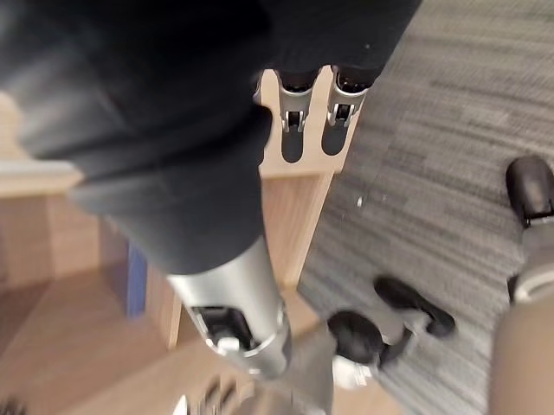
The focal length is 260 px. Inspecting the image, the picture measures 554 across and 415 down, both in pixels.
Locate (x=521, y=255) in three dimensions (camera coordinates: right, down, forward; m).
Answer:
(0.493, 0.075, 0.508)

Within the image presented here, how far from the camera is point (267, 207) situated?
89.1cm

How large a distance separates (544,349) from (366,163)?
0.544 metres

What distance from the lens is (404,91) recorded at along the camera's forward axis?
59.4 centimetres

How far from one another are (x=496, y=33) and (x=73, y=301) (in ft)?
3.557

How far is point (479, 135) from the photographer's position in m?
0.518

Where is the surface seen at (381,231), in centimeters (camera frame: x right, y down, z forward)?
(29.8, 3.7, 69.8)

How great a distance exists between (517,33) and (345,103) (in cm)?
59.7

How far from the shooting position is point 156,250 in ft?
0.308

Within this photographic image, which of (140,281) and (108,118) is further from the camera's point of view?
(140,281)

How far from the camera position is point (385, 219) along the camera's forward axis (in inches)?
26.92

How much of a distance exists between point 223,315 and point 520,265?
647 mm

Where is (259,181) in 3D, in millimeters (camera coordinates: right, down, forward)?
(-4, -13, 92)

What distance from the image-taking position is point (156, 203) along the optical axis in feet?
0.257

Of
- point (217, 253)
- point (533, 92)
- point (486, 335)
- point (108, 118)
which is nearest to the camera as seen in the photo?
point (108, 118)

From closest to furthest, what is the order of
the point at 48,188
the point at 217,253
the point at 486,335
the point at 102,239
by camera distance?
the point at 217,253 → the point at 48,188 → the point at 486,335 → the point at 102,239

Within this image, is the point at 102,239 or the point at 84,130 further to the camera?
the point at 102,239

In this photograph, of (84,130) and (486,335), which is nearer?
(84,130)

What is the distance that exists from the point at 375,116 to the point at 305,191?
10.44 inches

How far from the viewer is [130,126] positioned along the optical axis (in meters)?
0.061

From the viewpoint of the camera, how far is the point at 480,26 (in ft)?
1.578

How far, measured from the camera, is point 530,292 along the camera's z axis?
0.859 feet

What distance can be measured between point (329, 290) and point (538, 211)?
21.80 inches
